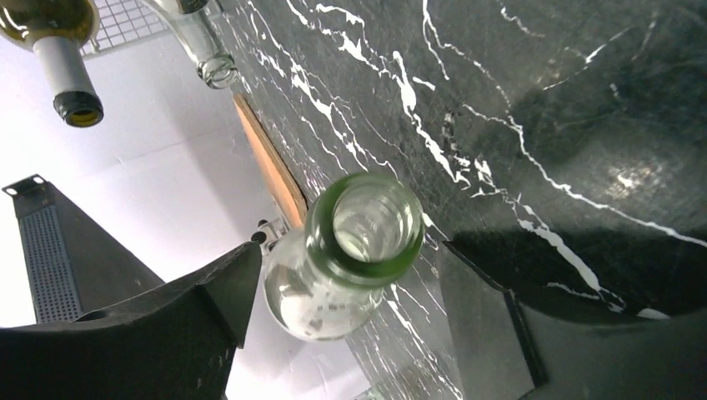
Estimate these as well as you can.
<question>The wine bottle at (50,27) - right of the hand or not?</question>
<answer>No.</answer>
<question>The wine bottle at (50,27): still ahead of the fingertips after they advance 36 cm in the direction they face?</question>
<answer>No.</answer>
